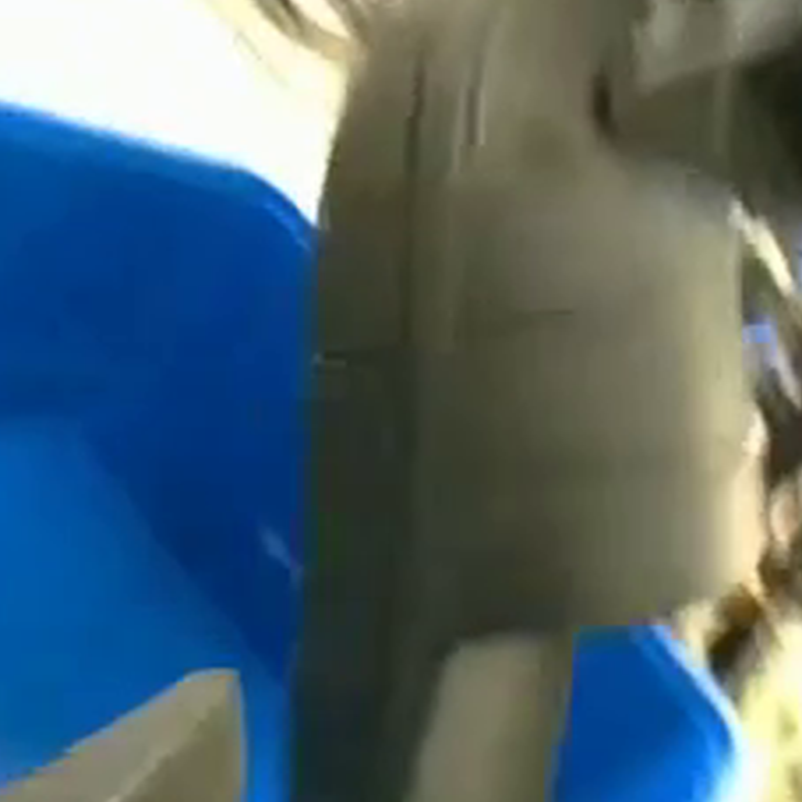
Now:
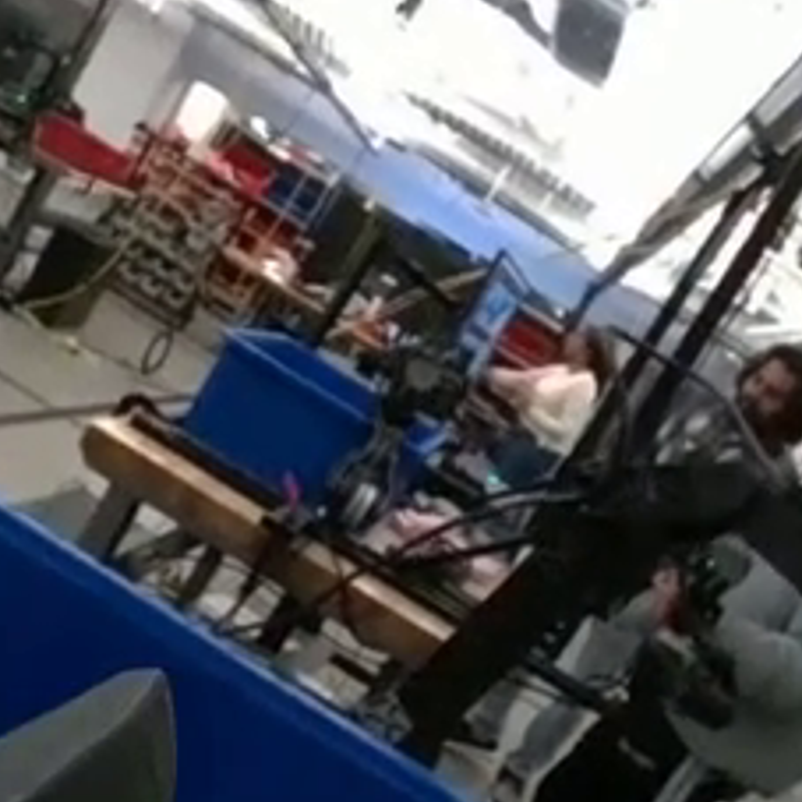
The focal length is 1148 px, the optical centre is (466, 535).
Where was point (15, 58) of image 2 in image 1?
out of view
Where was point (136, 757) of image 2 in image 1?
on the gripper
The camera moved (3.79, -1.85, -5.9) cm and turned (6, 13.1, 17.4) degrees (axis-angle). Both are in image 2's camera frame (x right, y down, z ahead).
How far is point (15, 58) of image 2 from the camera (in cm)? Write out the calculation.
Match in image 1: out of view, so can't triangulate
Estimated depth ≈ 581.4 cm
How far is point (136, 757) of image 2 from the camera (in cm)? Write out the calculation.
Match in image 1: it moves with the camera, so can't triangulate
Estimated depth ≈ 9.4 cm
